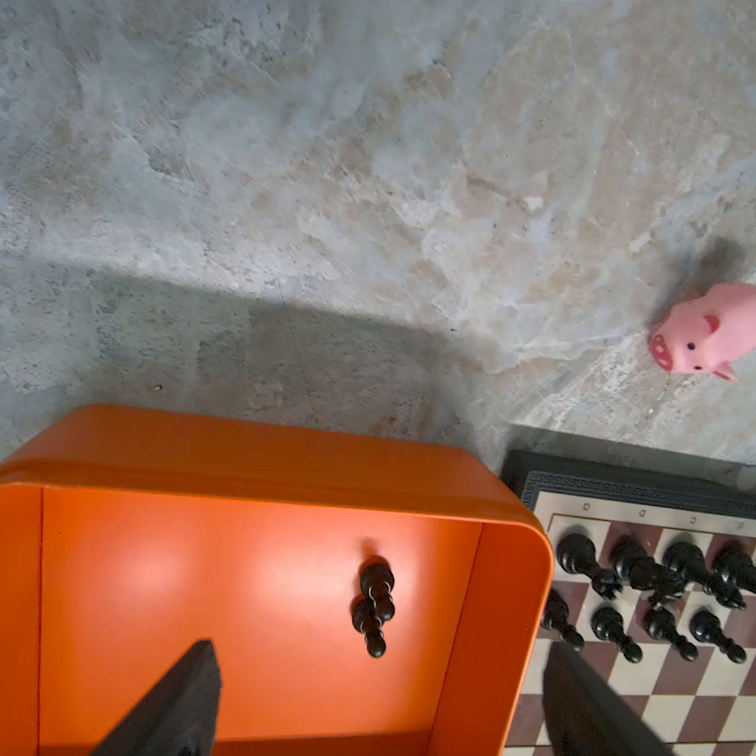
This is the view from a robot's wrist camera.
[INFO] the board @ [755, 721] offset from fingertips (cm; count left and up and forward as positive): -22.9, -20.0, 10.2
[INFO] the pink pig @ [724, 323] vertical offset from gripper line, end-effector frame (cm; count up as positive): 2.9
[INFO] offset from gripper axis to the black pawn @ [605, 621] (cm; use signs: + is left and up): -11.2, -10.5
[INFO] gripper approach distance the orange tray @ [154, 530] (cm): 8.4
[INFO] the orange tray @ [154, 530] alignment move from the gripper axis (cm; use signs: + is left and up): 9.0, -4.1
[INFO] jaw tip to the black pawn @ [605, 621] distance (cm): 18.0
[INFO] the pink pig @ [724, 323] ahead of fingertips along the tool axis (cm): 11.7
